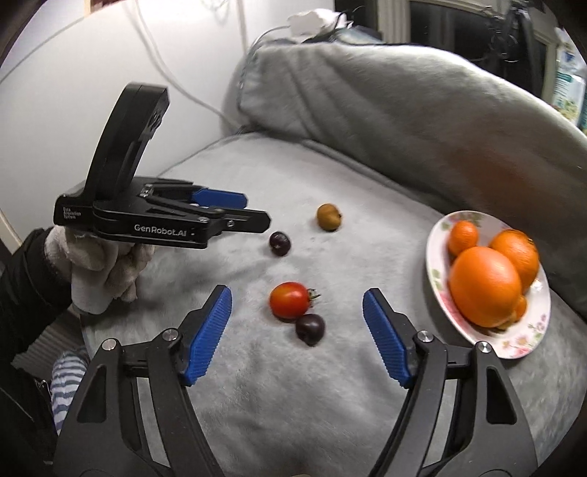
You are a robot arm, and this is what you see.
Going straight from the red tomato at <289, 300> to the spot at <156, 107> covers 6.7 inches.
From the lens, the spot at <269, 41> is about 13.7 inches away.
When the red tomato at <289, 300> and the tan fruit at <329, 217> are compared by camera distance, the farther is the tan fruit.
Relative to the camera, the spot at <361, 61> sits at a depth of 8.4 inches.
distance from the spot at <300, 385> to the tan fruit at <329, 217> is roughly 6.5 inches
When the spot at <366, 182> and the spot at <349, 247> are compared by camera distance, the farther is the spot at <366, 182>.
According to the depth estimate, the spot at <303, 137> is 15.4 inches from the camera.
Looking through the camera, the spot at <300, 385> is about 5.4 inches away.
